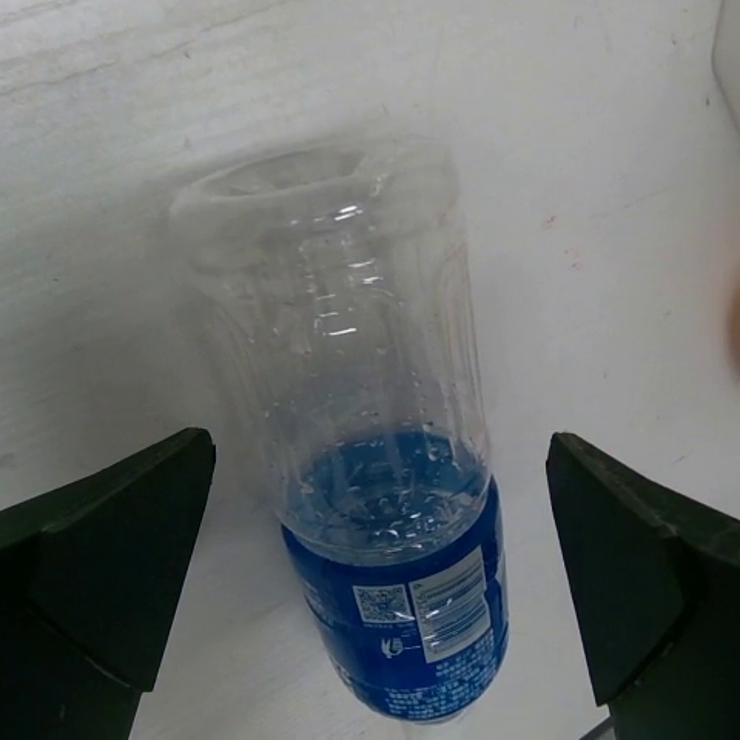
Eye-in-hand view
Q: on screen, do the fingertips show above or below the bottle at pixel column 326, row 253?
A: Below
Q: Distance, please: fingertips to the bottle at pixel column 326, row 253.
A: Roughly 60 mm
